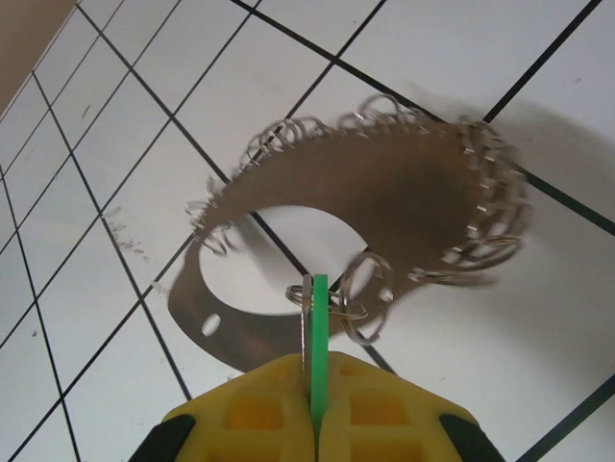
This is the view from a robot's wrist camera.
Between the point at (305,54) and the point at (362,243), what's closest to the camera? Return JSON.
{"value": "point at (362,243)"}
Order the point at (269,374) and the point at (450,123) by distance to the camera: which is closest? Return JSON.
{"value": "point at (269,374)"}
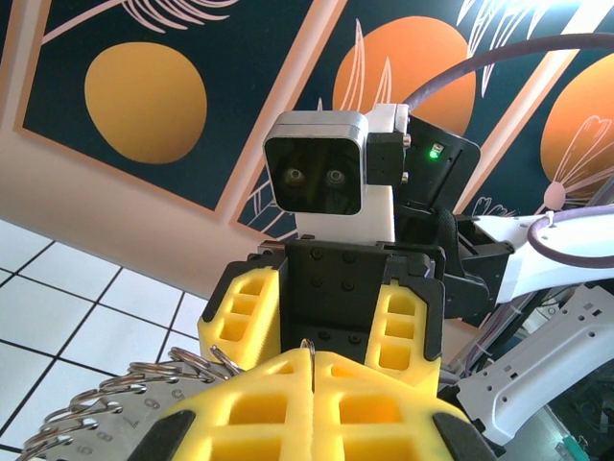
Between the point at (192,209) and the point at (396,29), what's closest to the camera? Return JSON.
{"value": "point at (396,29)"}
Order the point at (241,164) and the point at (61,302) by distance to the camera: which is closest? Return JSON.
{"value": "point at (61,302)"}
